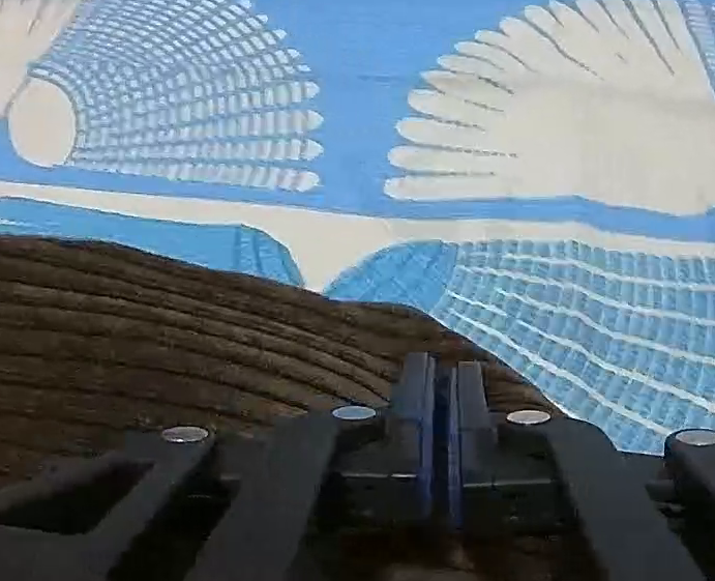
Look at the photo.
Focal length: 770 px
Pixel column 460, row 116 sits 282 millimeters from the camera.
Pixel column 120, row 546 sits 70 millimeters from the camera.
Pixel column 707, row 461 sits 84 millimeters from the camera.
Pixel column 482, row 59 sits 304 millimeters from the camera.
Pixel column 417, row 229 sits 249 millimeters from the camera.
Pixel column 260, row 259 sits 245 millimeters from the camera.
